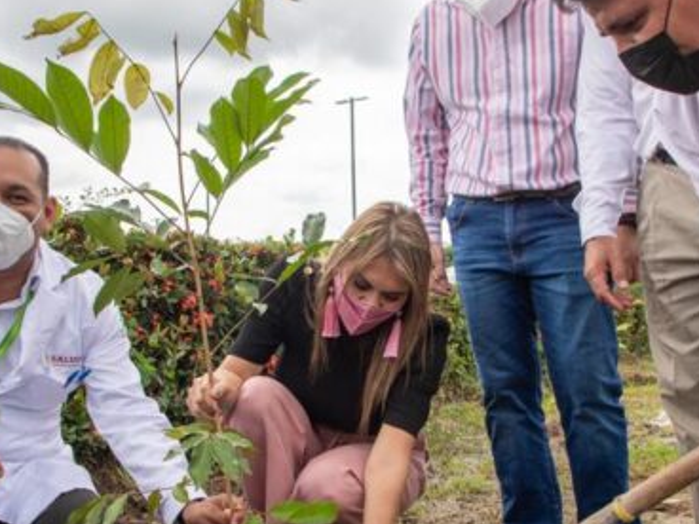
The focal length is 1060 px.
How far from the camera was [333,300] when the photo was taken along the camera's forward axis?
112 inches

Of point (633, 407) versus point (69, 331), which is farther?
point (633, 407)

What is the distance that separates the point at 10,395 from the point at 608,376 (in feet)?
5.36

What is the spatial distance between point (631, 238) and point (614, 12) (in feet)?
3.77

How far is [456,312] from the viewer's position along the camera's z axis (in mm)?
9299

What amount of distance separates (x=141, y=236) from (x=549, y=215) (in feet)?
4.10

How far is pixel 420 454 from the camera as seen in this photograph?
306 cm

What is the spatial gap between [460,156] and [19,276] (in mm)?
1326

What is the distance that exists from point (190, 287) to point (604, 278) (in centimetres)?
290

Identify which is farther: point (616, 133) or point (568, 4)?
point (616, 133)

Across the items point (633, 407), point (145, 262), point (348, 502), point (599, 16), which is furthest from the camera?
point (633, 407)

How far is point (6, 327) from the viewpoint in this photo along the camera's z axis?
9.17 feet

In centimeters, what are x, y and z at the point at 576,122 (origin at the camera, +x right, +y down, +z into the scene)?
(63, -38, 295)

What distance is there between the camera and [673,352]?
2739mm

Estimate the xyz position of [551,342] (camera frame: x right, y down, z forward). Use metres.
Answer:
(0.57, 0.23, 3.00)

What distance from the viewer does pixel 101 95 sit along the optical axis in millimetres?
2042

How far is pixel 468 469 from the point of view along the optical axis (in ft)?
19.3

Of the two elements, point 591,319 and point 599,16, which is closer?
point 599,16

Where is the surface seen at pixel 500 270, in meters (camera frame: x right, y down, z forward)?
(0.44, 0.03, 3.10)

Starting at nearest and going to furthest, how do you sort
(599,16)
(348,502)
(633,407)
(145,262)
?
(599,16) → (348,502) → (145,262) → (633,407)

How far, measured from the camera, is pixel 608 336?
297cm

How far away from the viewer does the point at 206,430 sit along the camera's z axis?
210cm

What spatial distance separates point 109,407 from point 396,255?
870 millimetres
